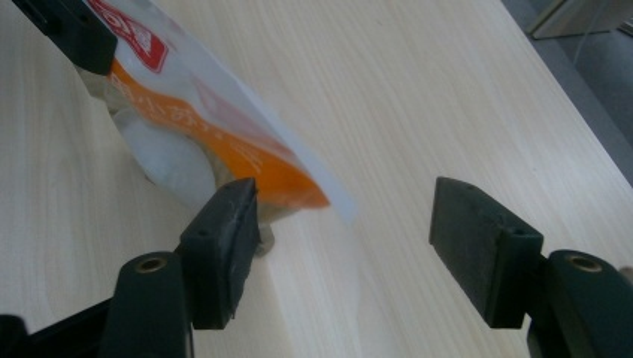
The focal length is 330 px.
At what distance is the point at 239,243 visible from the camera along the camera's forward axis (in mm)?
75

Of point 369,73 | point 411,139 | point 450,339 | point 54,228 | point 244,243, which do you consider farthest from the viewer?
point 369,73

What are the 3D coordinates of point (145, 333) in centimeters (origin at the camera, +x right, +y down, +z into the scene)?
(-2.5, 2.3, 4.8)

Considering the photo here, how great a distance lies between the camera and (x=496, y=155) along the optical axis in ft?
1.09

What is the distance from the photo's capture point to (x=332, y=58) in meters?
0.34

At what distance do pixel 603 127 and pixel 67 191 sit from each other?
1739 millimetres

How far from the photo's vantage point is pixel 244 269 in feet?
0.26

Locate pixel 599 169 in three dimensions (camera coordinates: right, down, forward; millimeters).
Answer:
(313, -10, 356)

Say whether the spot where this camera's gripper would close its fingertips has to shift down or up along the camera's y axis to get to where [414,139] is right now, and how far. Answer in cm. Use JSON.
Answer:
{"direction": "up", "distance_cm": 4.5}

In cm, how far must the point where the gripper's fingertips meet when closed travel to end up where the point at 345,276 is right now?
16.0

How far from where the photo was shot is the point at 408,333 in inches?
9.75

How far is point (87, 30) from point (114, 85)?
2.7 cm

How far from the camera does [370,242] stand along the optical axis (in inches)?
10.63

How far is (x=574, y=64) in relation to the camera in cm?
143.1

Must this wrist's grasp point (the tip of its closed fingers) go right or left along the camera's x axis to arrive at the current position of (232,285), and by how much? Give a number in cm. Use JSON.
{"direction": "left", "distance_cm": 2.7}

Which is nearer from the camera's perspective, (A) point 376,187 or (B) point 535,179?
(A) point 376,187

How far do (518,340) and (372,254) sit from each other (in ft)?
0.46

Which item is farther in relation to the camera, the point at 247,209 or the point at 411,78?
the point at 411,78

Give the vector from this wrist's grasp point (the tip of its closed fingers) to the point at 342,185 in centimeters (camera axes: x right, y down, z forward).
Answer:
(1.4, 0.0, 17.2)

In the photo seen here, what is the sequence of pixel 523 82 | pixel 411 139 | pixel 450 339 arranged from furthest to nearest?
1. pixel 523 82
2. pixel 411 139
3. pixel 450 339

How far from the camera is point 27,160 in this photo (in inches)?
9.48

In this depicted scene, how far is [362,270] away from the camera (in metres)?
0.26

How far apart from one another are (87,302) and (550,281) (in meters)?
0.26

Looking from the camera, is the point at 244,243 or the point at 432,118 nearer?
the point at 244,243

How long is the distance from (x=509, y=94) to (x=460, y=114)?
0.08 m

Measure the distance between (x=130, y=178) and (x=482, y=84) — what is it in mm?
371

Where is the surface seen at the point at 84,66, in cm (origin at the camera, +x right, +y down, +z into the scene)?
(-9.5, -4.6, 13.2)
